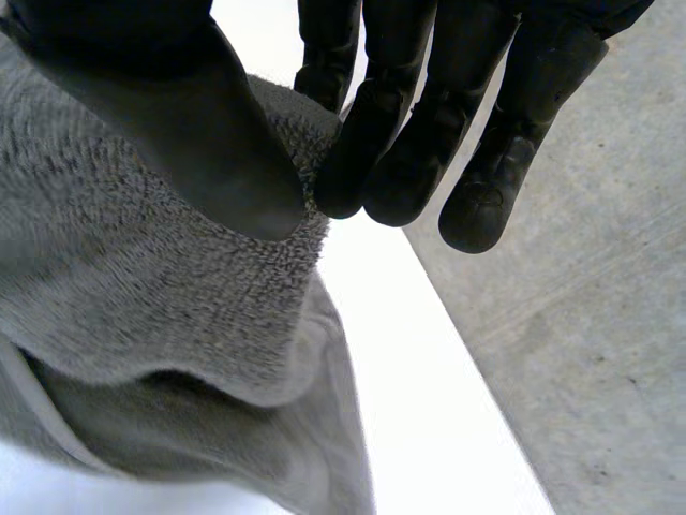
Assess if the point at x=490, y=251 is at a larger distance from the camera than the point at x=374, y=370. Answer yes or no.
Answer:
Yes.
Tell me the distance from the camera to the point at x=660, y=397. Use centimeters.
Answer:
48.6 centimeters.
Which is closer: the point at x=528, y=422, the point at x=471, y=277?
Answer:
The point at x=528, y=422.
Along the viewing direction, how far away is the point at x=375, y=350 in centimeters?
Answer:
50.4 centimeters.
